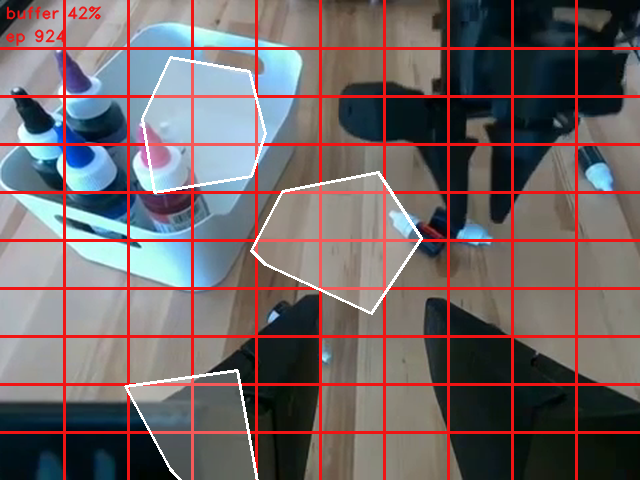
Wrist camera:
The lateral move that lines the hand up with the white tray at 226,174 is 0.112 meters left.
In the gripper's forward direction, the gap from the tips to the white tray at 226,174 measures 0.280 meters.
